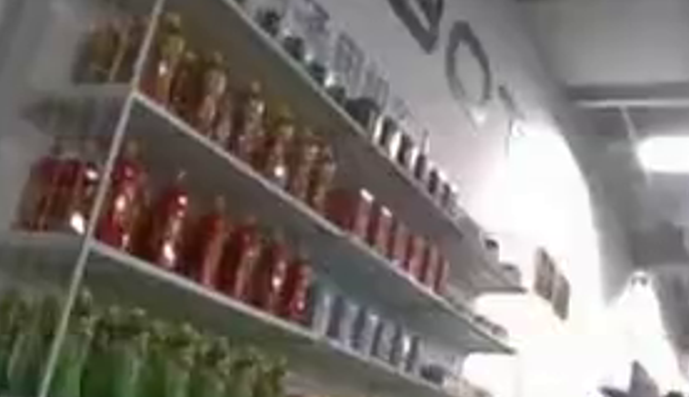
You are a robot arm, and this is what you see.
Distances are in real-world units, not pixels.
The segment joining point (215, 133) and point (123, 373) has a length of 1.9 feet.
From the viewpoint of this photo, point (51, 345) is 5.1 feet away.
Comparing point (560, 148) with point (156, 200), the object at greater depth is point (560, 148).
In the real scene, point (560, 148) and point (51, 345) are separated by 15.1 feet, point to point.
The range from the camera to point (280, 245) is 7.5 feet.
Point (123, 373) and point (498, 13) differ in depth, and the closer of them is point (123, 373).
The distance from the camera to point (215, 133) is 6.5 feet.
